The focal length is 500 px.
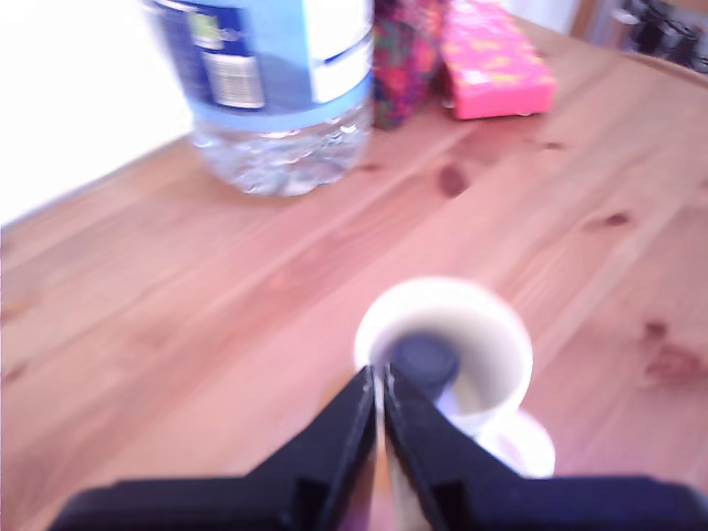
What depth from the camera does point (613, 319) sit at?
34.4cm

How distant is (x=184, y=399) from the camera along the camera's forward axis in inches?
12.08

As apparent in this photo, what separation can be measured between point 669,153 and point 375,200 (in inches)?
10.89

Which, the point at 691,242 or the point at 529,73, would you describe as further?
the point at 529,73

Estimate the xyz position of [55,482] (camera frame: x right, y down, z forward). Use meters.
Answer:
(-0.166, 0.118, 0.276)

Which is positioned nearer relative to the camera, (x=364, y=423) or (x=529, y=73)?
(x=364, y=423)

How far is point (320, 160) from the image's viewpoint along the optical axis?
0.397 metres

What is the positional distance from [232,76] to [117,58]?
5.28 inches

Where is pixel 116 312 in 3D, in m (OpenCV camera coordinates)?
(-0.167, 0.030, 0.348)

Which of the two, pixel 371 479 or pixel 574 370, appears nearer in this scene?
pixel 371 479

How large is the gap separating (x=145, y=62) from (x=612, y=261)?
401mm

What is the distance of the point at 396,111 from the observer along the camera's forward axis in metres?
0.459

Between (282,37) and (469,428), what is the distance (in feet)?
0.812

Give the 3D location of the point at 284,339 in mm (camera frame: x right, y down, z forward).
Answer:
(-48, 46, 334)

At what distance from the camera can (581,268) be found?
0.373m

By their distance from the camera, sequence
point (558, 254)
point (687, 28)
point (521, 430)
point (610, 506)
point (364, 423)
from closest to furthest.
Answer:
1. point (610, 506)
2. point (364, 423)
3. point (521, 430)
4. point (558, 254)
5. point (687, 28)

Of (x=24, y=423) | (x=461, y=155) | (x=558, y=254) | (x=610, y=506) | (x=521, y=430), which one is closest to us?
(x=610, y=506)

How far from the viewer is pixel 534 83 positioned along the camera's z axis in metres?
0.467

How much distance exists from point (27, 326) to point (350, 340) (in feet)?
0.720

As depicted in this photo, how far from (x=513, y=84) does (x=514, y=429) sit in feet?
1.147

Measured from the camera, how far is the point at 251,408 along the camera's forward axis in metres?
0.303

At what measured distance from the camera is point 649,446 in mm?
289

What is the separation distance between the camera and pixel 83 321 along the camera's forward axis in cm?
34.3
